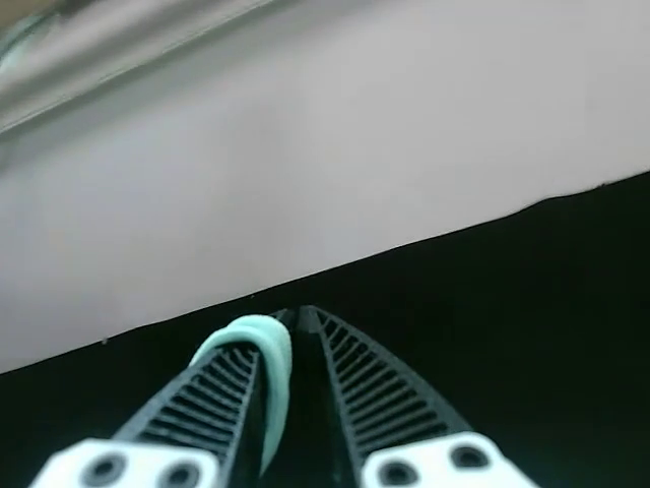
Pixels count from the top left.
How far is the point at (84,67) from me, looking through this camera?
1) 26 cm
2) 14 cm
1)
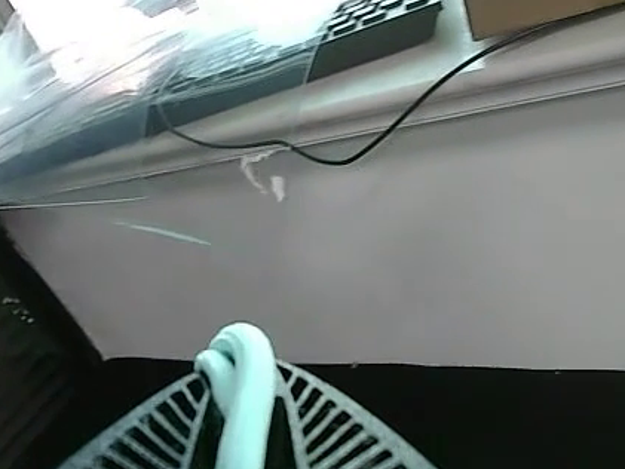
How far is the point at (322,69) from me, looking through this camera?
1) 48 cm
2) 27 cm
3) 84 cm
1)
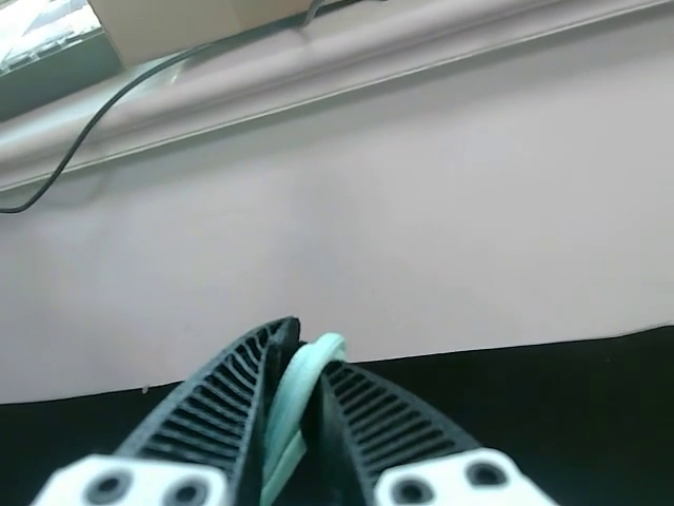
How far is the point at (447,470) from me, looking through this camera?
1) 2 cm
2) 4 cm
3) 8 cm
3)
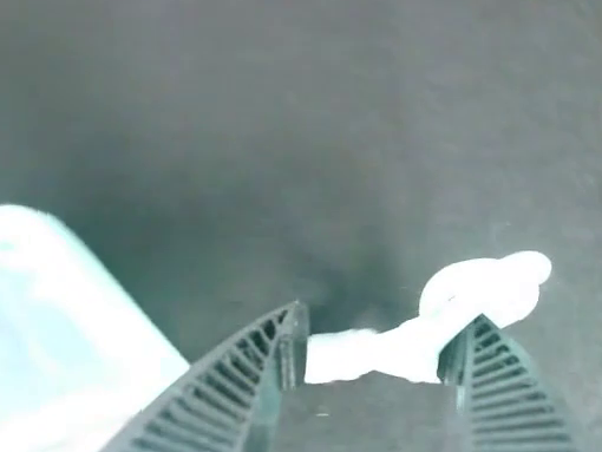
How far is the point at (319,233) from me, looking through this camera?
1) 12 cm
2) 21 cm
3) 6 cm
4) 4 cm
2)
